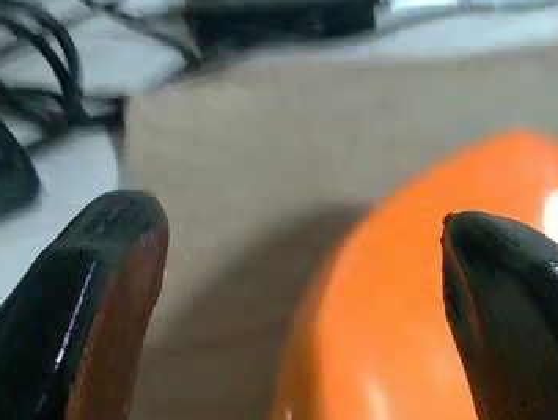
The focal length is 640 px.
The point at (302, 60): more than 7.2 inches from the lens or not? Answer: Yes.
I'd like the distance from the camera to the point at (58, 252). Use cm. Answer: Depth: 8 centimeters.
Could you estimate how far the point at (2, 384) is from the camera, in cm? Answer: Close to 6 centimeters.
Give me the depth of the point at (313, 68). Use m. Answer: 0.40 meters or so.
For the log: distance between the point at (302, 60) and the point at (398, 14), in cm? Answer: The distance is about 11 centimeters.
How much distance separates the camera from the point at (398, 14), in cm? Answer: Estimated at 48 centimeters.
